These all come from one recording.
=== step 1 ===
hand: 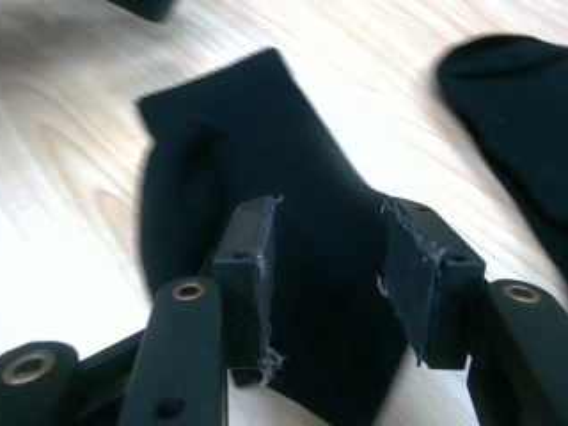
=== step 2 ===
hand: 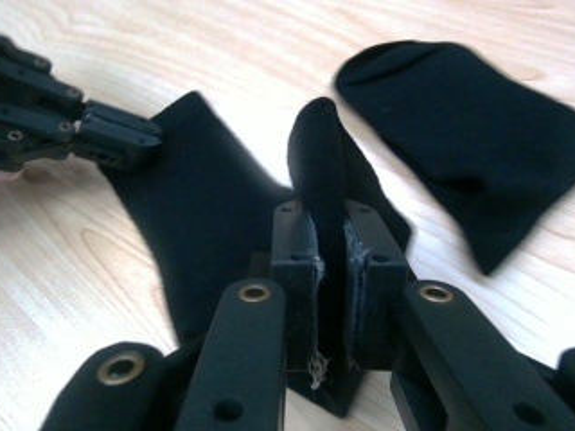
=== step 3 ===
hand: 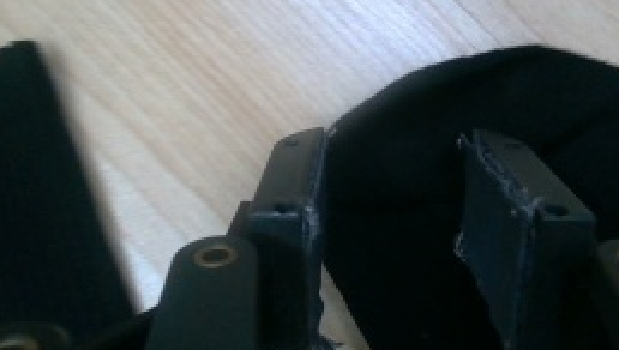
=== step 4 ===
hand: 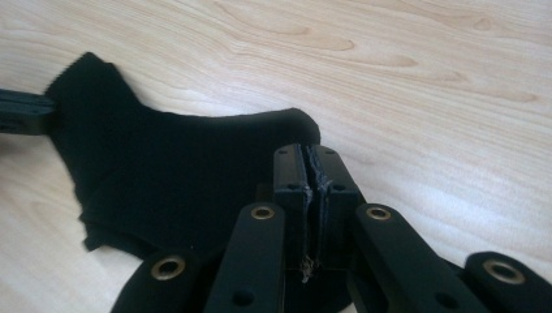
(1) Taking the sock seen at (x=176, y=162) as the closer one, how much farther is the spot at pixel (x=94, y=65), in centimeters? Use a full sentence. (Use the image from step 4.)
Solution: Compared with the sock seen at (x=176, y=162), the spot at pixel (x=94, y=65) is farther from the lens by 3.1 centimeters.
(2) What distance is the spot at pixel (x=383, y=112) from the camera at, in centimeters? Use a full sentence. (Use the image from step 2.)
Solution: The camera is separated from the spot at pixel (x=383, y=112) by 22.2 centimeters.
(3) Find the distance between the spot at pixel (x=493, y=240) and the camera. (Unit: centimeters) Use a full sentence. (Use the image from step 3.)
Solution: The camera is separated from the spot at pixel (x=493, y=240) by 8.2 centimeters.
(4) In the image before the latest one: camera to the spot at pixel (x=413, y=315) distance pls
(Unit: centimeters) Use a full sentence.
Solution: Measured from the camera, the spot at pixel (x=413, y=315) is 9.6 centimeters away.
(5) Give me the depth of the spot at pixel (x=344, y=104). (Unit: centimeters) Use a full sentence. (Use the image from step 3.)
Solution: The camera is separated from the spot at pixel (x=344, y=104) by 12.8 centimeters.
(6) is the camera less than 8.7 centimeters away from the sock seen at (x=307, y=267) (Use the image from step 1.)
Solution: no
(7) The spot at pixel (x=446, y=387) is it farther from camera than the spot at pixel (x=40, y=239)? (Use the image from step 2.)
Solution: no
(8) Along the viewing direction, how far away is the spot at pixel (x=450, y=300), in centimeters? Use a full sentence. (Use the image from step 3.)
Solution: The distance between the lens and the spot at pixel (x=450, y=300) is 9.5 centimeters.
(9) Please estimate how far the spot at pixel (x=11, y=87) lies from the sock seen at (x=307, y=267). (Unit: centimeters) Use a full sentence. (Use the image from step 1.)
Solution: The actual distance between the spot at pixel (x=11, y=87) and the sock seen at (x=307, y=267) is close to 17.6 centimeters.
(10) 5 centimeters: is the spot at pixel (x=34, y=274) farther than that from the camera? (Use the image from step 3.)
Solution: yes
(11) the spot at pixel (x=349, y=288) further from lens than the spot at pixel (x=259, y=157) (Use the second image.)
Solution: no
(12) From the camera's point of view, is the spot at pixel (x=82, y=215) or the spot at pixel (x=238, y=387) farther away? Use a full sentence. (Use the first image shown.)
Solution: Seen from the camera, of the spot at pixel (x=238, y=387) and the spot at pixel (x=82, y=215) the further one is the spot at pixel (x=82, y=215).
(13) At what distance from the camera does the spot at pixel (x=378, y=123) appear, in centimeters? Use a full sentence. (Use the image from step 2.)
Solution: The camera's distance to the spot at pixel (x=378, y=123) comes out to 21.9 centimeters.
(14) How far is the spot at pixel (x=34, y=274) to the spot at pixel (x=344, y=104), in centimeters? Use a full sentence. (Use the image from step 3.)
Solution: The spot at pixel (x=34, y=274) and the spot at pixel (x=344, y=104) are 7.6 centimeters apart.
